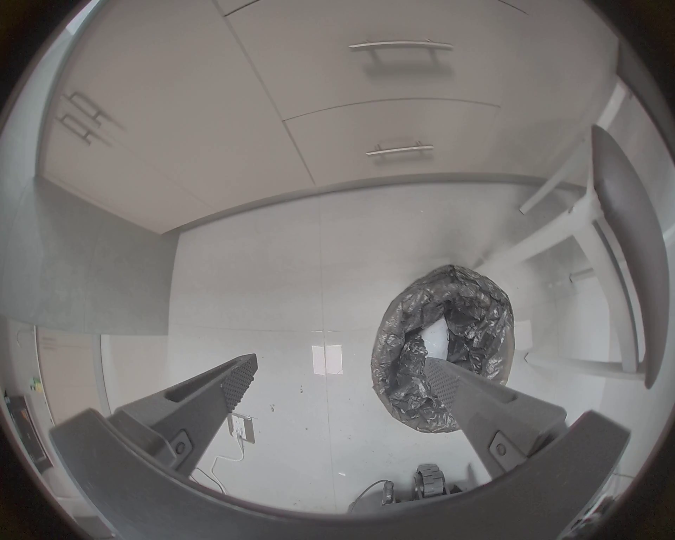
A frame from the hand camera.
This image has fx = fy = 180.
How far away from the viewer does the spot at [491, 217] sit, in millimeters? ~479mm.
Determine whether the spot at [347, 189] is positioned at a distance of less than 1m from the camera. Yep.
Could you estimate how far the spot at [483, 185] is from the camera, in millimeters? ~505mm.
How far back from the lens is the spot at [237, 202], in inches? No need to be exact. ~21in.
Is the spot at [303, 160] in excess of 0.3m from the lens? Yep.
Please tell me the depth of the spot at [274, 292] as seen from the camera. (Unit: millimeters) ~571mm.
